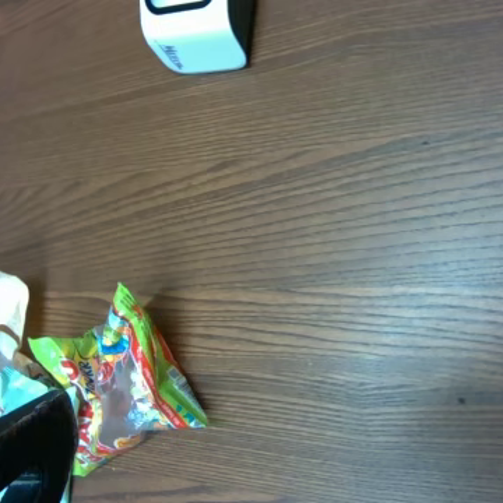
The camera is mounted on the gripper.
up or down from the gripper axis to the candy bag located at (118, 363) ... down
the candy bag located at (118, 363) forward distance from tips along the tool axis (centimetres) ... 23
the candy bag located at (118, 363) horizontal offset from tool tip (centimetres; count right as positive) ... -14
